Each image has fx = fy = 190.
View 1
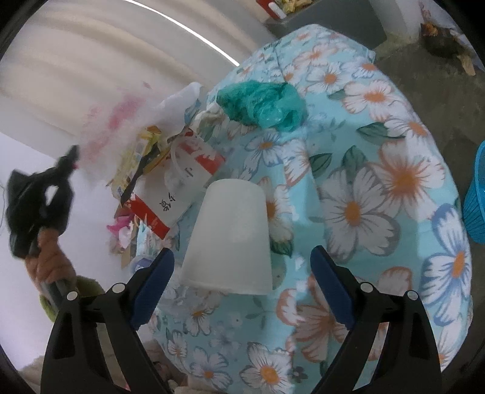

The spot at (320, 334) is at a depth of ten centimetres.
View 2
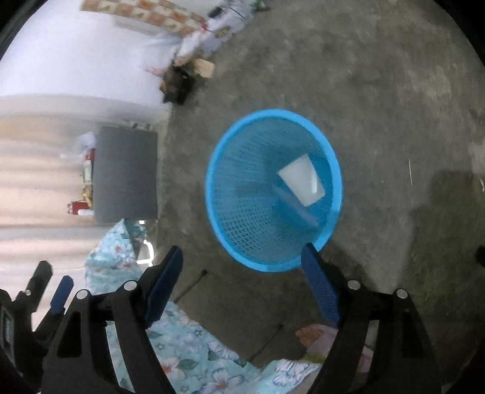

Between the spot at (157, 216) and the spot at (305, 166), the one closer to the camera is the spot at (305, 166).
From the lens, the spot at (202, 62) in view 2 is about sixty-nine centimetres away.
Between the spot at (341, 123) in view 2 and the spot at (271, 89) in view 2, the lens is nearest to the spot at (341, 123) in view 2.
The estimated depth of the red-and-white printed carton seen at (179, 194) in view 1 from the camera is twenty-eight centimetres.
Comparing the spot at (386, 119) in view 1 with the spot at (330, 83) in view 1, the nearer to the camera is the spot at (386, 119) in view 1.
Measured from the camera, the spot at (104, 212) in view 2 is eighty centimetres away.
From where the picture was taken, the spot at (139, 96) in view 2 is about eighty-two centimetres away.
